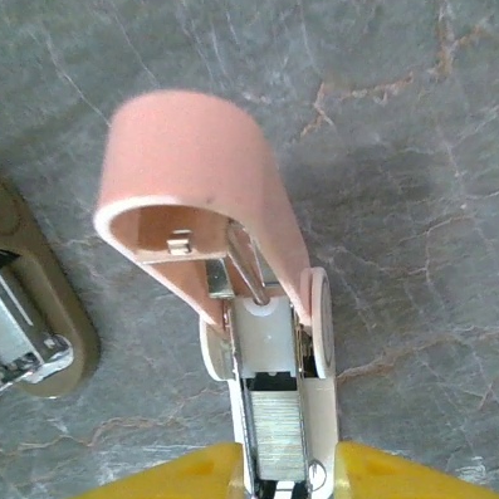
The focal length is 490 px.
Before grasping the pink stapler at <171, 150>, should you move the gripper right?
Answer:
Nope
